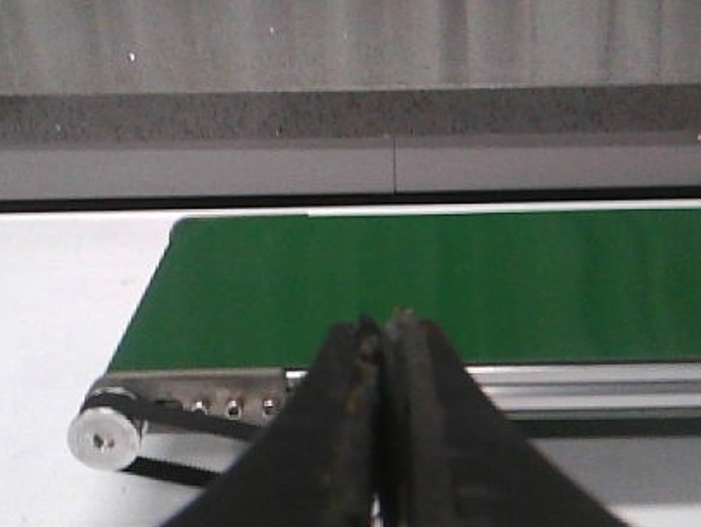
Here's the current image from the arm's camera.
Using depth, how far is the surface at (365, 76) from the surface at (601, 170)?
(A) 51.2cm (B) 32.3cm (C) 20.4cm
(C)
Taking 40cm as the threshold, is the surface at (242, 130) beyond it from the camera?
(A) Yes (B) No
(A)
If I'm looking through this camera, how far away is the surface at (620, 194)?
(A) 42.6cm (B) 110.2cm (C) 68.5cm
(C)
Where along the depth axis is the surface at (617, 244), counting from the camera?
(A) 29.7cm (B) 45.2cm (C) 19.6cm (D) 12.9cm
(B)
